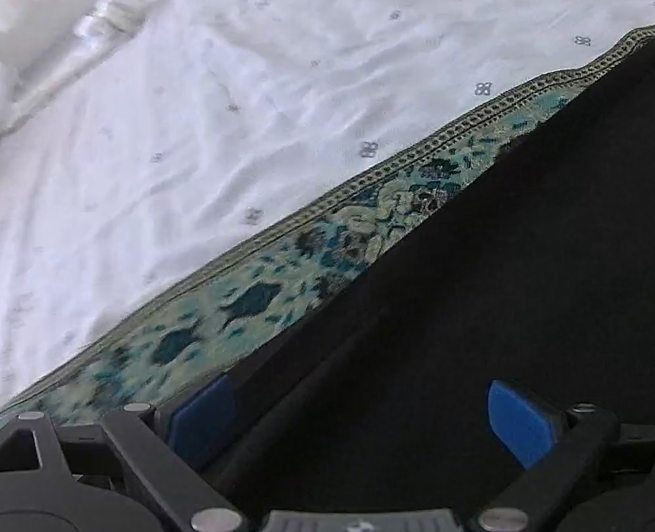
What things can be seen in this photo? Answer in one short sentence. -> A white cloth with small motifs, a patterned teal and beige band, a black cloth, and a gripper with blue pads are in view.
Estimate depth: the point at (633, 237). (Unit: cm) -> 18.3
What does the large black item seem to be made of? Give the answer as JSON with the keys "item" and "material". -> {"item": "large black item", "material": "fabric"}
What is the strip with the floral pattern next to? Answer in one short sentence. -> The floral strip lies between the white cloth and the black cloth, next to both.
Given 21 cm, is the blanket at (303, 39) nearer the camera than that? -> nope
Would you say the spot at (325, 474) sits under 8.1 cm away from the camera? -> nope
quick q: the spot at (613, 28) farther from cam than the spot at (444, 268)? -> yep
